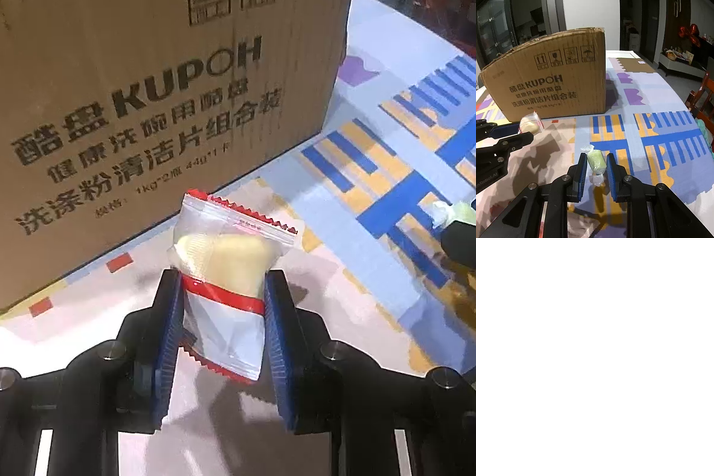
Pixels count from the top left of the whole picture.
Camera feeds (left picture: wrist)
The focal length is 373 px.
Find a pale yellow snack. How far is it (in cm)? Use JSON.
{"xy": [223, 277], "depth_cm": 11.5}
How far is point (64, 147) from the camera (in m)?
0.122
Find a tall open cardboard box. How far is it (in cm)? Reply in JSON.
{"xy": [82, 90], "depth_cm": 11.1}
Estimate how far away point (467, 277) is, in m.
0.172
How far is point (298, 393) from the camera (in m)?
0.068
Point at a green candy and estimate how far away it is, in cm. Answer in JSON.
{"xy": [457, 212], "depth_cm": 13.8}
